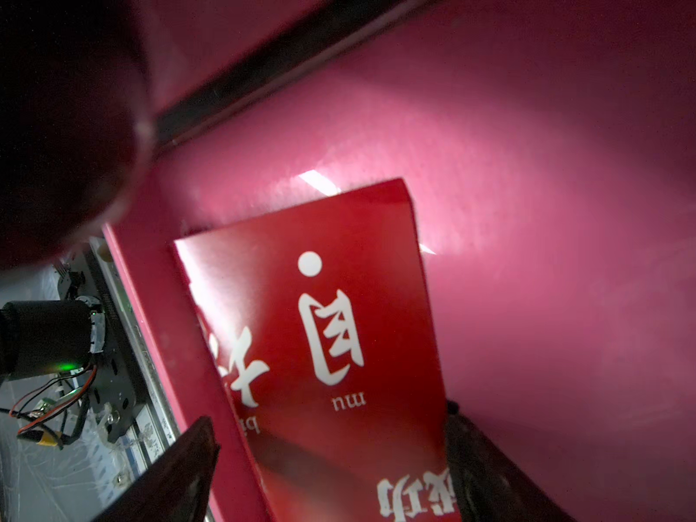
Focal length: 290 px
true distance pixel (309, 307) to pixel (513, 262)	6.4 centimetres
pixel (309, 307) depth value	9.8 centimetres
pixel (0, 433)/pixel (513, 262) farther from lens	Pixel (0, 433)
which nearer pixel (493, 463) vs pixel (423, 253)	Pixel (493, 463)
